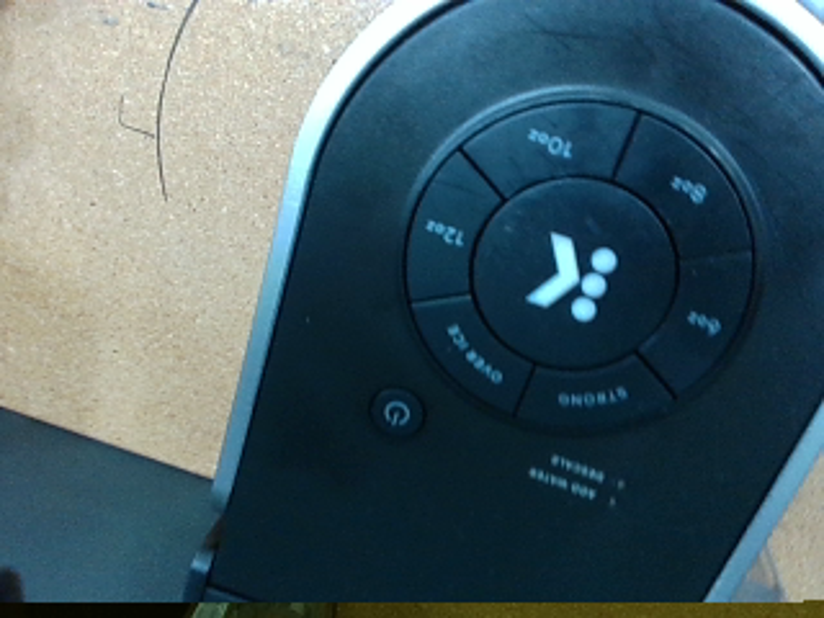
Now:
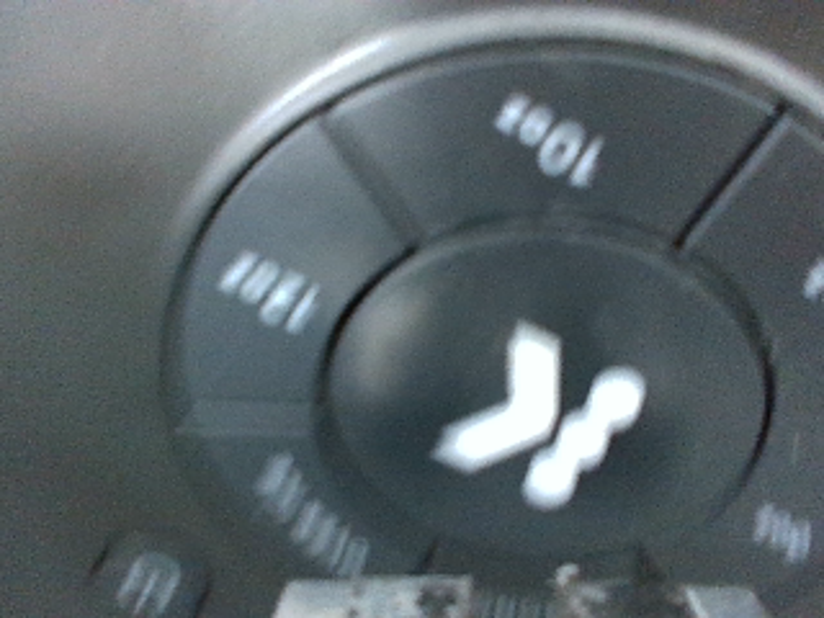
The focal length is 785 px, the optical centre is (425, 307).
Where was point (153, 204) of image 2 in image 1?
[394, 200]
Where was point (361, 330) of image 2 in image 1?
[486, 243]
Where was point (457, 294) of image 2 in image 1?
[525, 218]
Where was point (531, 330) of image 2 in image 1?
[558, 234]
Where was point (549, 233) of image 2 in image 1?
[559, 182]
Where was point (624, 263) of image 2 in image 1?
[594, 190]
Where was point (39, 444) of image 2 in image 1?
[345, 330]
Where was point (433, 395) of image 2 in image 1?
[522, 270]
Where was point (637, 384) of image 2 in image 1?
[614, 248]
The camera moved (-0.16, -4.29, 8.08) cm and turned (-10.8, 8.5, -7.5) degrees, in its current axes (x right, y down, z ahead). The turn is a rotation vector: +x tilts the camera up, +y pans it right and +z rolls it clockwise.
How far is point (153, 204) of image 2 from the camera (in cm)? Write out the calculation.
In image 1: (394, 200)
Lens distortion: small
Corrected for the turn = (394, 200) rotated by (10.8, -8.5, 7.5) degrees = (297, 29)
Disparity in y = 29 - 204 = -175 px
Pixels from centre = 29 - 307 = -278 px
Depth = (focal length * move down - pixels from centre * move ahead) / disparity = (785 * (-4.29) - (-278) * 8.08) / (-175) = (-3367.65 - (-2246.24)) / (-175) = -1121.41 / (-175) = 6.4 cm
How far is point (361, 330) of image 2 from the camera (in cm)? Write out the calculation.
In image 1: (486, 243)
Lens distortion: small
Corrected for the turn = (486, 243) rotated by (10.8, -8.5, 7.5) degrees = (387, 91)
Disparity in y = 91 - 330 = -239 px
Pixels from centre = 91 - 307 = -216 px
Depth = (focal length * move down - pixels from centre * move ahead) / disparity = (785 * (-4.29) - (-216) * 8.08) / (-239) = (-3367.65 - (-1745.28)) / (-239) = -1622.37 / (-239) = 6.8 cm
